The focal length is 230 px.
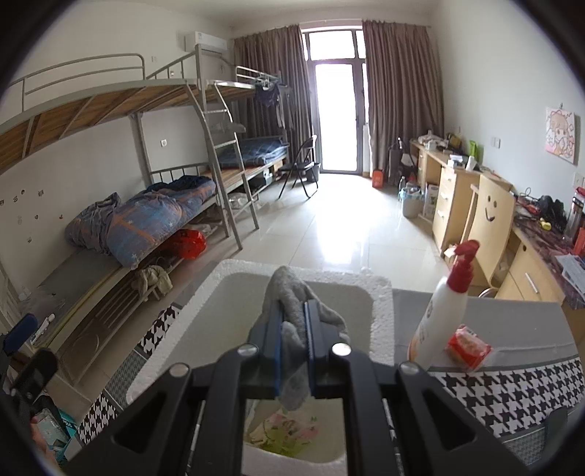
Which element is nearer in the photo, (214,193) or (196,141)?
(214,193)

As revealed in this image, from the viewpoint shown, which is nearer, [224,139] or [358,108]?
[224,139]

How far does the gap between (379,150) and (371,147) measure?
13.3 cm

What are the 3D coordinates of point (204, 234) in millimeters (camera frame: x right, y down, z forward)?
(-808, -137, 1935)

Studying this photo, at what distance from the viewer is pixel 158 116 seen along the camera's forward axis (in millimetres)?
1921

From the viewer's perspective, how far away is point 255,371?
0.07 m

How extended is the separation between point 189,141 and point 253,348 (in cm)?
317.9

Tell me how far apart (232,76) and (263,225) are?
2.96 meters

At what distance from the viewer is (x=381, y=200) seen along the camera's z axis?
263.1 centimetres

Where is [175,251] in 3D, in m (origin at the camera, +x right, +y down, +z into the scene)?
(-0.973, 0.018, 1.679)

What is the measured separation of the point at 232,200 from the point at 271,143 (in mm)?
1462

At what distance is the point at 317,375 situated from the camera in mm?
69

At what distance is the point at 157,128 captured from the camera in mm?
1971

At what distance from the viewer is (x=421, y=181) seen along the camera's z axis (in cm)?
217.7

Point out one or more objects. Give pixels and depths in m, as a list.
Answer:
- red packet [468, 346]: 0.235 m
- white foam box [382, 322]: 0.152 m
- red-capped pump bottle [442, 311]: 0.192 m

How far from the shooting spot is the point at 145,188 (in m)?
2.04

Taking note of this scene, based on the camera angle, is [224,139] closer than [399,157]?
Yes

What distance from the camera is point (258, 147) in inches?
120.81
